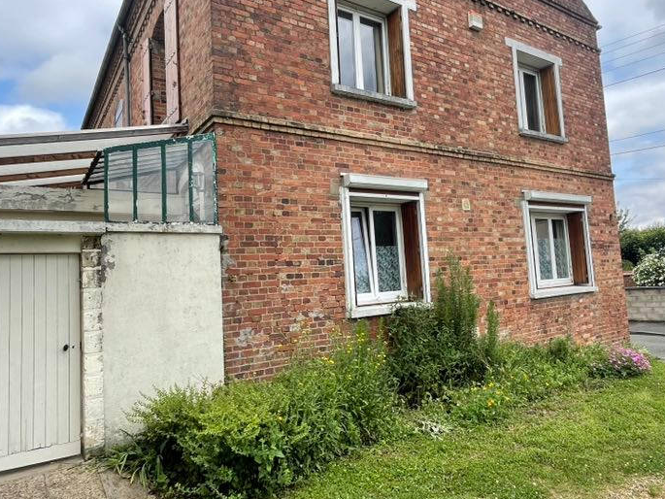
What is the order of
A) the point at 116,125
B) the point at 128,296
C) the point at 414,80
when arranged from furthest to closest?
the point at 116,125 > the point at 414,80 > the point at 128,296

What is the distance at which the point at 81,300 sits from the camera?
4690mm

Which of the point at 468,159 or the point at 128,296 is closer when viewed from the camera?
the point at 128,296

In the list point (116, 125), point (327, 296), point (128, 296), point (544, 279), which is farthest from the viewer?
point (116, 125)

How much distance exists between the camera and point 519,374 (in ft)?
20.5

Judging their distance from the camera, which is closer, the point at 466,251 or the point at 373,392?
the point at 373,392

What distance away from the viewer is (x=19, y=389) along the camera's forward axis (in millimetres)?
4483

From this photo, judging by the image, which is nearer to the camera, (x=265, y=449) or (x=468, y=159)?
(x=265, y=449)

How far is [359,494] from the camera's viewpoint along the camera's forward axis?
3853 millimetres

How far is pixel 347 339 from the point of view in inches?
230

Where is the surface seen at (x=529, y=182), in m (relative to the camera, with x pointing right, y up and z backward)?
(3.61, 1.21, -8.37)

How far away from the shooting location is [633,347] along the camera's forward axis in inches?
367

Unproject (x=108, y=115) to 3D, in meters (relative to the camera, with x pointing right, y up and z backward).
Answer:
(-5.97, 3.63, -13.32)

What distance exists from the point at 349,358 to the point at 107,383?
238cm

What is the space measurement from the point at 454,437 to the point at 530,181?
17.3ft

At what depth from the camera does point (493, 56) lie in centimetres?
824

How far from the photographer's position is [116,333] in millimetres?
4696

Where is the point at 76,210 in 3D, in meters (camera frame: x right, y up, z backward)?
(-3.35, 0.53, -6.63)

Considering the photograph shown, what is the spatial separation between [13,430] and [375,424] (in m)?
3.20

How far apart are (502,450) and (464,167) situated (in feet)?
14.5

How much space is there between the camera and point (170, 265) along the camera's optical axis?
16.4 ft

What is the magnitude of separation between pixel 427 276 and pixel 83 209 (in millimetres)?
4751

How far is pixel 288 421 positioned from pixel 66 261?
258 centimetres
